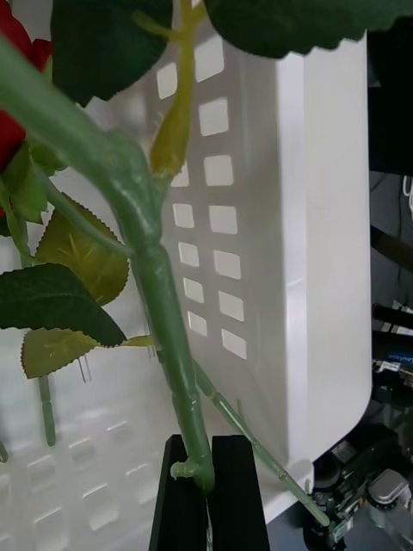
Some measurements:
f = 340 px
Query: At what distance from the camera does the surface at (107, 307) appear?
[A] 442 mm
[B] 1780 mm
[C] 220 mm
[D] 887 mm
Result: [C] 220 mm
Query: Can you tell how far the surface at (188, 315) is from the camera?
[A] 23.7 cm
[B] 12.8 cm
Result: [A] 23.7 cm
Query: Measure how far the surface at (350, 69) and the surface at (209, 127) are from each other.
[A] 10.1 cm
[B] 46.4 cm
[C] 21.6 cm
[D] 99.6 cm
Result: [C] 21.6 cm
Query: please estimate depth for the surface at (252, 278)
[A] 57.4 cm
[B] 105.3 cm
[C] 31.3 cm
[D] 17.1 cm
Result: [D] 17.1 cm
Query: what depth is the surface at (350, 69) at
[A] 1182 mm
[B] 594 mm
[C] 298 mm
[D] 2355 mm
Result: [C] 298 mm
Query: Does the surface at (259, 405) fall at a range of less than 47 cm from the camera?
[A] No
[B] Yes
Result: [B] Yes
